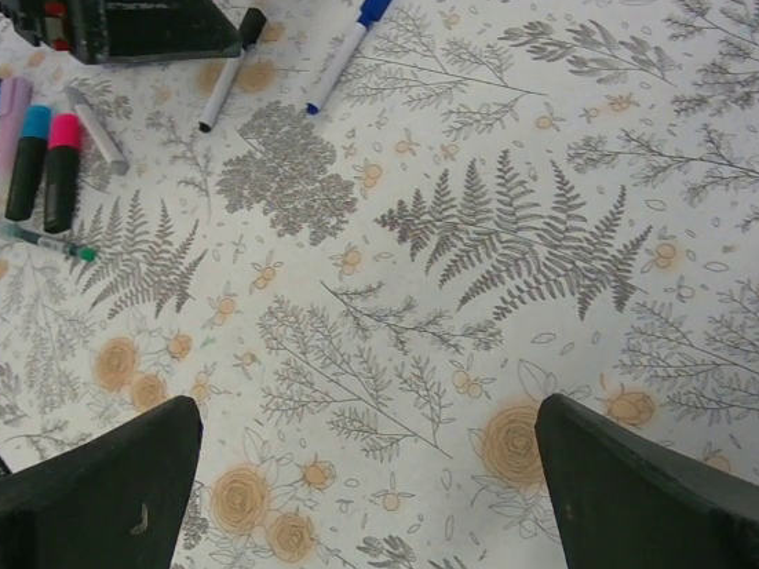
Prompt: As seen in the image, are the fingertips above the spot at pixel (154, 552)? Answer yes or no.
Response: yes

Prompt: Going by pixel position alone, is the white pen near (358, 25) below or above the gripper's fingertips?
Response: above

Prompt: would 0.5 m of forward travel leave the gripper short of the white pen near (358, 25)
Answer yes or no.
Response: no

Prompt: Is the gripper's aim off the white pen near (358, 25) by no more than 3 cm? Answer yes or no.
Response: no

